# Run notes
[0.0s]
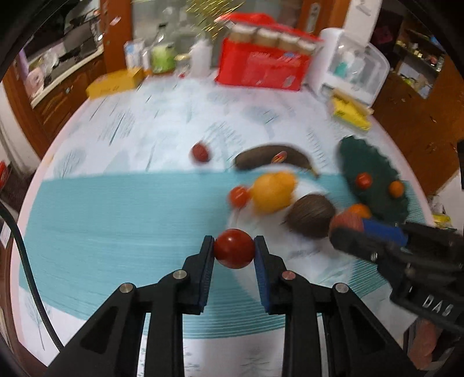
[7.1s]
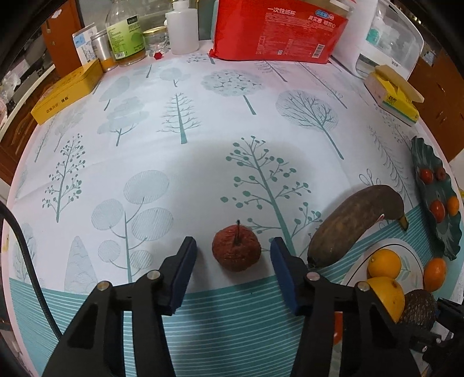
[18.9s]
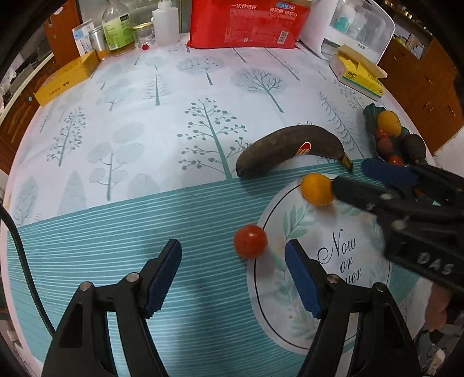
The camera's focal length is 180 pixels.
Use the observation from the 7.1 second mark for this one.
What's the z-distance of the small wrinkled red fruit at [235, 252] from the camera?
Estimated at 4.0 inches.
